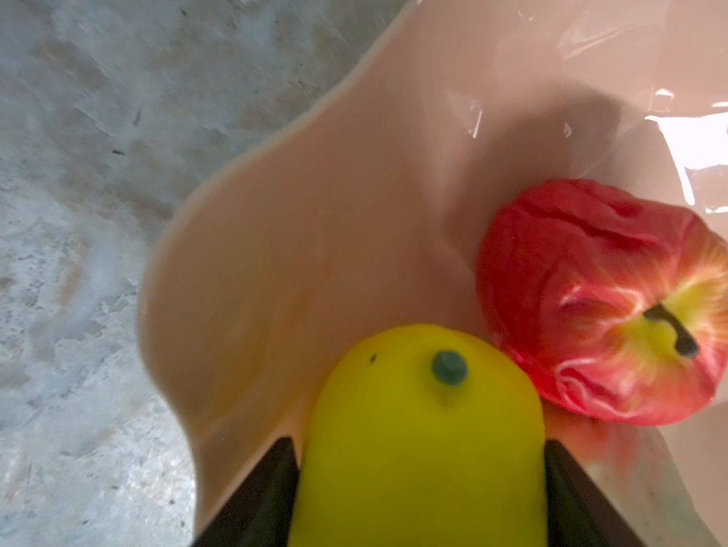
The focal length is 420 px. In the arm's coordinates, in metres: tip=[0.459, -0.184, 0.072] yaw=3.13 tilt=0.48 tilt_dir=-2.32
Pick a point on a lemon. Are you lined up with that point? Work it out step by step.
Lemon: at (421, 498)
Going straight down, the gripper lands at: (407, 460)
Gap right in the image ≈ -0.005 m, after correcting for the viewing angle (in raw pixels, the point is right of the landing spot)
Gap up in the image ≈ 0.009 m, after correcting for the viewing angle (in raw pixels, the point is below the landing spot)
Image right, in the arm's axes = (cos(yaw), sin(yaw)) = (cos(3.13), sin(3.13)) = (-1.000, 0.012)
Image up, in the arm's axes = (-sin(yaw), cos(yaw)) = (-0.012, -1.000)
Move = gap right × image right + gap up × image up = -0.005 × (-1.000, 0.012) + 0.009 × (-0.012, -1.000) = (0.005, -0.009) m
New position = tip + move = (0.459, -0.184) + (0.005, -0.009) = (0.464, -0.193) m
Distance to move = √(0.005² + (-0.009)²) = 0.010 m
Lined up (within 0.02 m)? 0.010 < 0.02, so yes
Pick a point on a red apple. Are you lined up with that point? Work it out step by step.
Red apple: at (608, 276)
Going straight down, the gripper lands at: (407, 460)
Gap right in the image ≈ 0.052 m
Gap up in the image ≈ 0.037 m
Image right, in the arm's axes = (cos(yaw), sin(yaw)) = (cos(3.13), sin(3.13)) = (-1.000, 0.012)
Image up, in the arm's axes = (-sin(yaw), cos(yaw)) = (-0.012, -1.000)
Move = gap right × image right + gap up × image up = 0.052 × (-1.000, 0.012) + 0.037 × (-0.012, -1.000) = (-0.052, -0.036) m
New position = tip + move = (0.459, -0.184) + (-0.052, -0.036) = (0.407, -0.220) m
Distance to move = √((-0.052)² + (-0.036)²) = 0.063 m
Lined up (within 0.02 m)? 0.063 ≥ 0.02, so no
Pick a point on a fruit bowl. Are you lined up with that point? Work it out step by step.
Fruit bowl: at (558, 59)
Going straight down, the gripper lands at: (407, 460)
Gap right in the image ≈ 0.056 m
Gap up in the image ≈ 0.092 m
Image right, in the arm's axes = (cos(yaw), sin(yaw)) = (cos(3.13), sin(3.13)) = (-1.000, 0.012)
Image up, in the arm's axes = (-sin(yaw), cos(yaw)) = (-0.012, -1.000)
Move = gap right × image right + gap up × image up = 0.056 × (-1.000, 0.012) + 0.092 × (-0.012, -1.000) = (-0.057, -0.091) m
New position = tip + move = (0.459, -0.184) + (-0.057, -0.091) = (0.402, -0.275) m
Distance to move = √((-0.057)² + (-0.091)²) = 0.107 m
Lined up (within 0.02 m)? 0.107 ≥ 0.02, so no
